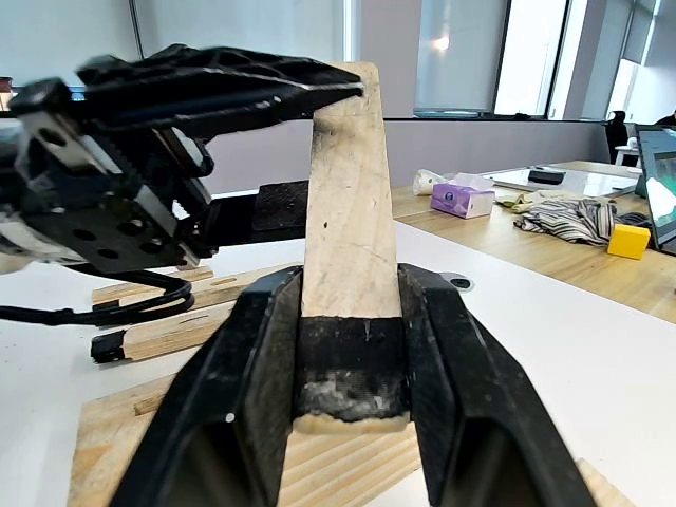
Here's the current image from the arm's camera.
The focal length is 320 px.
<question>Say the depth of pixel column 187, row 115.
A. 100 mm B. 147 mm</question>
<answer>A</answer>
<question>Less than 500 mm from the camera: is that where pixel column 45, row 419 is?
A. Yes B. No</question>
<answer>A</answer>
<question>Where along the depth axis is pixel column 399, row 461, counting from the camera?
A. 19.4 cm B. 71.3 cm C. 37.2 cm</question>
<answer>A</answer>
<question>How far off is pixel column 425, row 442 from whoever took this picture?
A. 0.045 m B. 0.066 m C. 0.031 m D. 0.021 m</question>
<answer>B</answer>
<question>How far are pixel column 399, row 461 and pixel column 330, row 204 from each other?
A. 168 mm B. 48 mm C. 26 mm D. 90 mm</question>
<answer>A</answer>
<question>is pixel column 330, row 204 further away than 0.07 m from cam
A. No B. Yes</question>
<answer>B</answer>
